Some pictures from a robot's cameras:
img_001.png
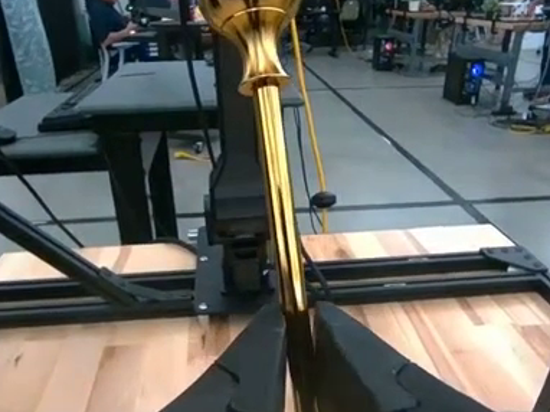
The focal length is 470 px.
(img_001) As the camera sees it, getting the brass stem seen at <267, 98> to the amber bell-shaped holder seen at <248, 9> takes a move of 0.4 cm to the left, 2.0 cm up and 0.2 cm back.
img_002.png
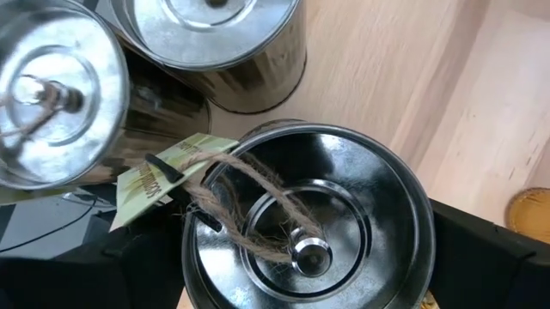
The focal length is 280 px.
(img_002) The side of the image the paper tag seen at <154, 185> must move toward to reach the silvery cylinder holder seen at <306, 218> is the right.
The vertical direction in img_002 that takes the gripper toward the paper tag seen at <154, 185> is up.
